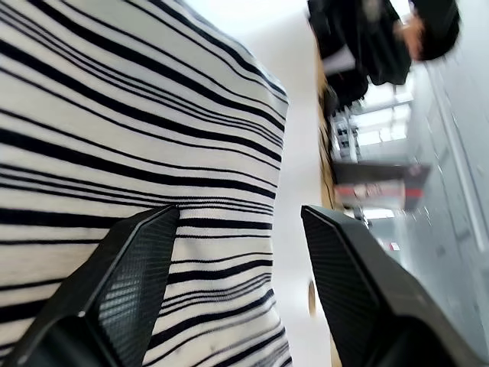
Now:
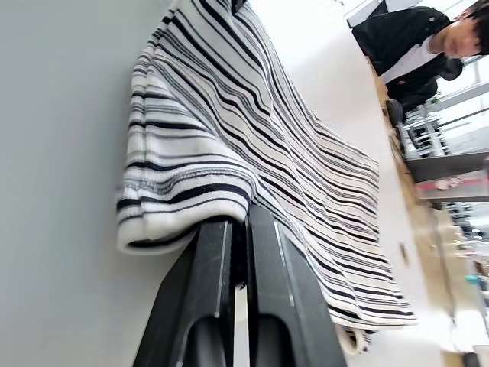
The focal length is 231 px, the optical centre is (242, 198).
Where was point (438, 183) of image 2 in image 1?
[357, 188]
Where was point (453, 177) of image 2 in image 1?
[371, 182]
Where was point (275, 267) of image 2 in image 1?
moved
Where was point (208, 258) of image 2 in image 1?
moved
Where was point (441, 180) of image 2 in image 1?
[359, 184]
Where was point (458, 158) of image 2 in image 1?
[381, 165]
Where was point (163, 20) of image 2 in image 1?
out of view
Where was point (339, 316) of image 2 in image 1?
out of view
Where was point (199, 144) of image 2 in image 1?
out of view
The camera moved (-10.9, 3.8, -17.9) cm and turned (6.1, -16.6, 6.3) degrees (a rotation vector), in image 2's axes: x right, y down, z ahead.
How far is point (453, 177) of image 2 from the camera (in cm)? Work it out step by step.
Match in image 1: (371, 182)
Lens distortion: small
With the camera's turn undone = (371, 182) rotated by (-6.1, 16.6, -6.3) degrees = (476, 184)
Shift in x = 476 − 453 = 23 px
Pixels from centre = 476 − 242 = 234 px
Depth = (focal length × move right − pixels from centre × move ahead) / shift = (231 × (-10.9) − 234 × (-17.9)) / 23 = (-2517.9 − (-4188.6)) / 23 = 1670.7 / 23 = 72.6 cm
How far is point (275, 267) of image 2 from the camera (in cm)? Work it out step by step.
Match in image 1: it moved, so can't triangulate
Depth by eye ≈ 6.2 cm
